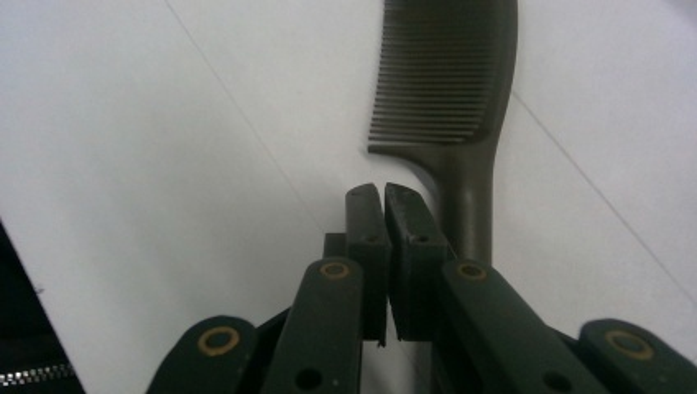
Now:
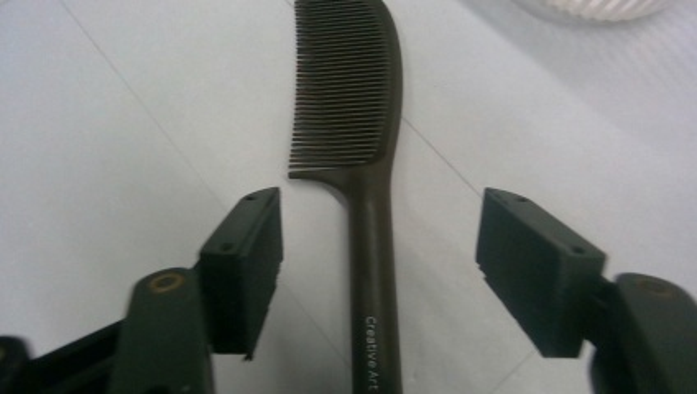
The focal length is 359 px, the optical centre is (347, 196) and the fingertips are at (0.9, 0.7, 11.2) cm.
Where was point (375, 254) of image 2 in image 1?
[472, 255]
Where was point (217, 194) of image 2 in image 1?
[280, 163]
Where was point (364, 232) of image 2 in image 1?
[458, 226]
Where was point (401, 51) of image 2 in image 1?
[518, 7]
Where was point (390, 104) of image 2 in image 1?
[496, 79]
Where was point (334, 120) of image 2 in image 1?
[427, 89]
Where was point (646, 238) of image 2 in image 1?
out of view
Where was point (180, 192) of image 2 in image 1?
[238, 157]
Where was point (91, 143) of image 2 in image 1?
[142, 93]
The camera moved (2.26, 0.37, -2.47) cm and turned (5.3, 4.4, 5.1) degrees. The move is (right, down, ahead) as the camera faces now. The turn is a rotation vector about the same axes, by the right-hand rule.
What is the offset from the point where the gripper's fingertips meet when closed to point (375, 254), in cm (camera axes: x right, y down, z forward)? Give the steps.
In image 1: (472, 255)
Lens distortion: small
Without the rotation = (472, 255) rotated by (-5.3, -4.4, -5.1) degrees = (450, 278)
Shift in x = 450 - 375 = 75 px
Pixels from centre = 450 - 347 = 103 px
Depth = (focal length * move right - pixels from centre * move ahead) / shift = (359 * 2.26 - 103 * (-2.47)) / 75 = (811.34 - (-254.41)) / 75 = 1065.75 / 75 = 14.2 cm
Right of the camera = (x - centre x) * depth / focal length = (375 - 347) * 14.2 / 359 = 1.1 cm
Down from the camera = (y - centre y) * depth / focal length = (254 - 196) * 14.2 / 359 = 2.3 cm
From the fingertips = (right, down, depth) - fingertips = (1.1, 2.3, 14.2) - (0.9, 0.7, 11.2) = (0.2, 1.6, 3.0) cm
Would the fingertips close on that exact spot? no
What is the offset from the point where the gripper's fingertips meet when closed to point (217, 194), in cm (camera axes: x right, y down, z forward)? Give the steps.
In image 1: (280, 163)
Lens distortion: small
Without the rotation = (280, 163) rotated by (-5.3, -4.4, -5.1) degrees = (250, 203)
Shift in x = 250 - 217 = 33 px
Pixels from centre = 250 - 347 = -97 px
Depth = (focal length * move right - pixels from centre * move ahead) / shift = (359 * 2.26 - (-97) * (-2.47)) / 33 = (811.34 - 239.59) / 33 = 571.75 / 33 = 17.3 cm
Right of the camera = (x - centre x) * depth / focal length = (217 - 347) * 17.3 / 359 = -6.3 cm
Down from the camera = (y - centre y) * depth / focal length = (194 - 196) * 17.3 / 359 = -0.1 cm
From the fingertips = (right, down, depth) - fingertips = (-6.3, -0.1, 17.3) - (0.9, 0.7, 11.2) = (-7.2, -0.8, 6.1) cm
Would the fingertips close on that exact spot? no
